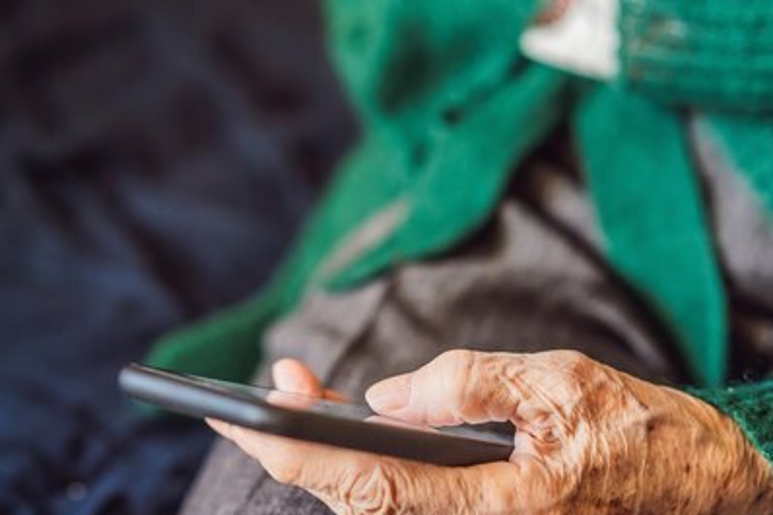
(1) If I'm looking through this camera, how far away is the black smartphone? Give it in cm. No need to be exact. Spell it out.
Solution: Fifty-four centimetres
(2) If I'm looking through this camera, how far away is the point at (608, 494)? Give it in cm. No need to be exact. Spell it out.
Solution: Sixty-one centimetres
(3) If I'm looking through this camera, how far away is the point at (717, 317)? Give it in cm. No need to be exact. Spell it out.
Solution: Seventy-five centimetres
(4) If I'm looking through this camera, how far away is the point at (649, 399)? Give it in cm. No need to be exact. Spell it out.
Solution: Sixty-two centimetres
(5) If I'm looking through this camera, how far away is the point at (447, 395)? Give it in cm. No need to be exact. Spell it out.
Solution: Fifty-nine centimetres
(6) Give me the direct distance from the black smartphone at (309, 418) to the point at (649, 399). Give it in cm. No need to be exact. Spell it out.
Solution: Fourteen centimetres
